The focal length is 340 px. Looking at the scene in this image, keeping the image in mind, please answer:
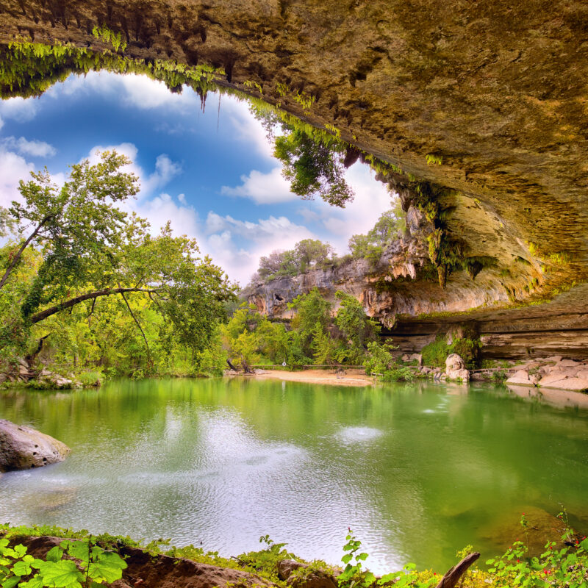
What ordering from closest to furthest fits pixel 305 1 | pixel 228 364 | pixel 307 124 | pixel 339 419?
pixel 305 1, pixel 307 124, pixel 339 419, pixel 228 364

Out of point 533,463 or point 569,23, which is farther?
point 533,463

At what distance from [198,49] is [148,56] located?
41 centimetres

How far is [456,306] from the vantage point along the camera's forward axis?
17.8 metres

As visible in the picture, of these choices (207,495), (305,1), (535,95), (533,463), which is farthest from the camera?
(533,463)

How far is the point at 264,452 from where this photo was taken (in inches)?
291

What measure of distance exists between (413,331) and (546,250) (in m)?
20.5

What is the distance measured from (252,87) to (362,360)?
24.5 meters

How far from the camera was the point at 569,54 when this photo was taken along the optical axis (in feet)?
6.82

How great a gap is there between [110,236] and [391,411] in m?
10.1

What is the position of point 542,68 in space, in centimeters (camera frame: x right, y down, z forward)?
(160, -145, 220)

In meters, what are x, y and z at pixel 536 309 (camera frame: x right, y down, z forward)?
(10.11, 0.66, 14.25)

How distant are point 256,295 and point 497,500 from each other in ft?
96.8

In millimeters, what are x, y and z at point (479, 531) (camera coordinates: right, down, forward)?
(2190, 2805, 4039)

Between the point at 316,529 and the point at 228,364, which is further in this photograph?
the point at 228,364

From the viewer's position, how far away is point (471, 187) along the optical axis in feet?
14.7

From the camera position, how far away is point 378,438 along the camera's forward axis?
8500 millimetres

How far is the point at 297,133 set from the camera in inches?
287

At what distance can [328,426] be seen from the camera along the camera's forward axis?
977 centimetres

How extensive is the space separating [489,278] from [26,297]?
44.3 ft

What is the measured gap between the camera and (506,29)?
1920 mm

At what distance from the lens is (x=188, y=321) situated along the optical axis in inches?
299

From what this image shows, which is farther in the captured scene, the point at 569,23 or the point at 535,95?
the point at 535,95
